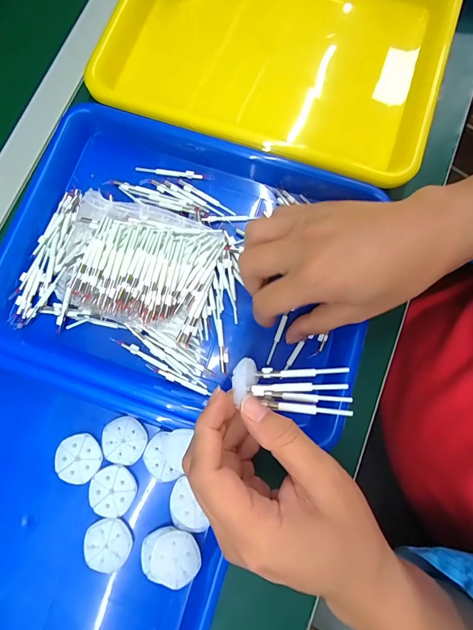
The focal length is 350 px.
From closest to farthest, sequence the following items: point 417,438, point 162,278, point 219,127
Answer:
point 162,278 → point 219,127 → point 417,438

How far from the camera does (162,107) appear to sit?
1.039ft

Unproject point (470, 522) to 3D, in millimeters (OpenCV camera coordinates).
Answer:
(191, 169, 315)

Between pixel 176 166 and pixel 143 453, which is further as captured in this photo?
pixel 176 166

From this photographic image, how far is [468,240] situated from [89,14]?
1.409 feet

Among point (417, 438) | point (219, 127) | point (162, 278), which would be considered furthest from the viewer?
point (417, 438)

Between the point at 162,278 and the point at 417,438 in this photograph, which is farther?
the point at 417,438

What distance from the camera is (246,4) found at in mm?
385

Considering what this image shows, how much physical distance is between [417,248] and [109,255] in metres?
0.232

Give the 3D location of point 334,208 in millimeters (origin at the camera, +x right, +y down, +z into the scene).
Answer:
(75, -83, 268)

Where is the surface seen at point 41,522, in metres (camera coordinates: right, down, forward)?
(-0.166, 0.173, 0.304)

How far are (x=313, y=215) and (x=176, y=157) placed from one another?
0.162m

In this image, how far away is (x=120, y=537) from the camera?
0.295 meters

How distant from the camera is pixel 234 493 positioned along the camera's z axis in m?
0.202

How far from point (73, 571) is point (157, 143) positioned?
0.387m

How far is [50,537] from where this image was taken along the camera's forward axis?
301mm

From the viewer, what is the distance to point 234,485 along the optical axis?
8.06 inches

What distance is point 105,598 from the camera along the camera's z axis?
29.8 cm

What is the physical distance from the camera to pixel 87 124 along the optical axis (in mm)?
322

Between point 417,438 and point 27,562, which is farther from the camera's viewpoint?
point 417,438

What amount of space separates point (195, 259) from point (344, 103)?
0.241 m

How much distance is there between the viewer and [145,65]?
39.6 centimetres

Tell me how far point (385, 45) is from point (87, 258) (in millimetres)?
429
